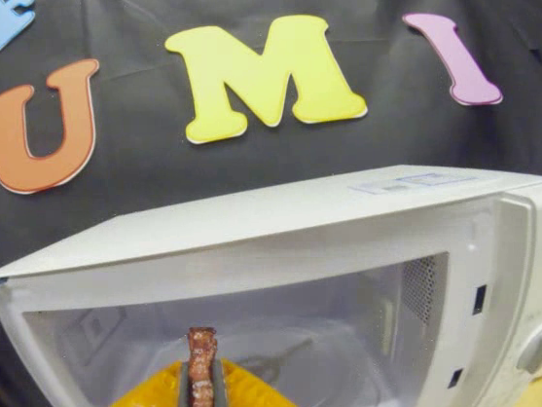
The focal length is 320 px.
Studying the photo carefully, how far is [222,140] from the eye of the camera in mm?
564

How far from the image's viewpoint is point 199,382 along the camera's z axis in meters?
0.110

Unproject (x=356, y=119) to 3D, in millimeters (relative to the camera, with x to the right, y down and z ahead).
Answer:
(174, -186, 581)

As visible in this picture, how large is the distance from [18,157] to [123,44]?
347 millimetres

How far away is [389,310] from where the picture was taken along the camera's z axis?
10.13 inches

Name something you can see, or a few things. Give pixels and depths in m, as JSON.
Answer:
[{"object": "food", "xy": [201, 365], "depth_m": 0.123}, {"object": "microwave oven", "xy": [342, 273], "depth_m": 0.157}]

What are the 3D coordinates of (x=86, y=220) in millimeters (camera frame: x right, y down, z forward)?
(-351, 30, 522)

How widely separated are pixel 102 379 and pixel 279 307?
253 mm

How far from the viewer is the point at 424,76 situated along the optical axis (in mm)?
578

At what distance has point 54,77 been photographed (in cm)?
48.8

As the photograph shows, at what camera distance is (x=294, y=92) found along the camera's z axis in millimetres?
576

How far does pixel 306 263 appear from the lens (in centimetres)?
15.4

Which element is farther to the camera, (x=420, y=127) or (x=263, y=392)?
(x=420, y=127)

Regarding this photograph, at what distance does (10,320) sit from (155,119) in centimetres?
49.2

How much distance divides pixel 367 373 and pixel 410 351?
8.9 cm

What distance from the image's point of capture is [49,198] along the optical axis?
19.82 inches

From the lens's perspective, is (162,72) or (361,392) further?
(162,72)

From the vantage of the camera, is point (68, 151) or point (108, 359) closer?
point (108, 359)
